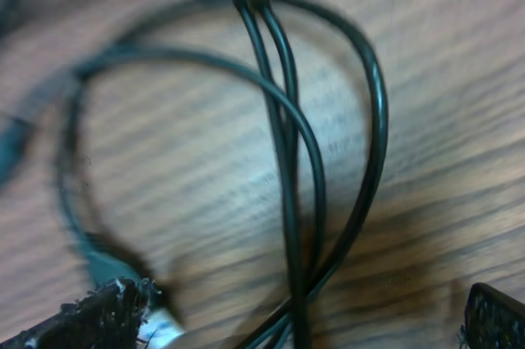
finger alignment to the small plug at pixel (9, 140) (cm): 12.0 left / 3.1 up
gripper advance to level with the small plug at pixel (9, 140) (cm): 5.1
